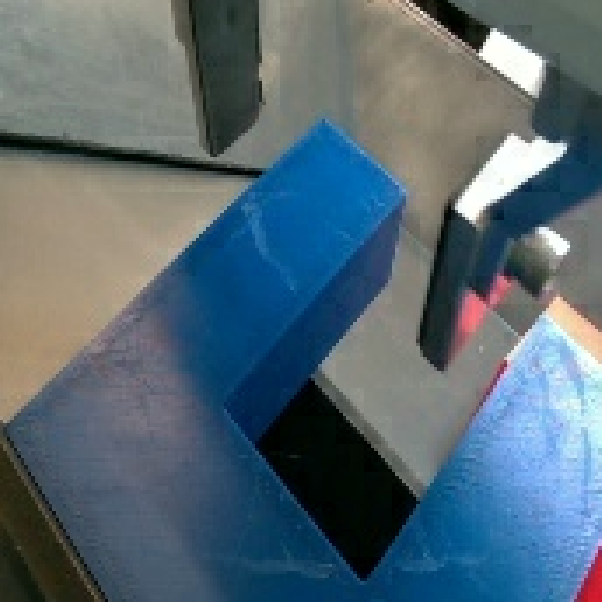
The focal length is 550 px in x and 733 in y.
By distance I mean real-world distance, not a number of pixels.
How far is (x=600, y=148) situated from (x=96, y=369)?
0.142 metres

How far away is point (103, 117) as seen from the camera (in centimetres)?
30.6

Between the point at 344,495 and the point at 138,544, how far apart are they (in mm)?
56

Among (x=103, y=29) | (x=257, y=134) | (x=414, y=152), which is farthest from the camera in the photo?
(x=414, y=152)

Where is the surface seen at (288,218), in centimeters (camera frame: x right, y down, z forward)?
(-0.4, -2.2, 19.4)

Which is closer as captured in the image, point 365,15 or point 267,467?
point 267,467

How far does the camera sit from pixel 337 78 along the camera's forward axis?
1.912 feet

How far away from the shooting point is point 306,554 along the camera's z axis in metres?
0.141

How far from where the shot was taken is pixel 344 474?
147mm

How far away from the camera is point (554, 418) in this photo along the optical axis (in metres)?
0.159

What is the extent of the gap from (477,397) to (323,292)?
214 millimetres

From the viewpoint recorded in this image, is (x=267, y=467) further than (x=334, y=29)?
No

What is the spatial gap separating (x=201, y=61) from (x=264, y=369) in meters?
0.093

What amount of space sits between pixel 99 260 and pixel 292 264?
9.9 cm

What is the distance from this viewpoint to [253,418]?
18.2 centimetres

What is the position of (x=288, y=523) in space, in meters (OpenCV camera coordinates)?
(-0.003, 0.045, 0.145)

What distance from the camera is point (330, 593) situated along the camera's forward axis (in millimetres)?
137

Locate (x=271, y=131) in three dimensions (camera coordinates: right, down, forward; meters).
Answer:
(-0.024, -0.104, 0.453)

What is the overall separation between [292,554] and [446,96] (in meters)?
0.493

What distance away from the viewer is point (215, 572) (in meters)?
0.139

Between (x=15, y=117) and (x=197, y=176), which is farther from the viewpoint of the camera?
(x=197, y=176)

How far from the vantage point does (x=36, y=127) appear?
0.886ft

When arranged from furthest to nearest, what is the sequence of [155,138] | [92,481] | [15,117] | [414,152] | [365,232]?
[414,152] > [155,138] > [15,117] > [365,232] > [92,481]
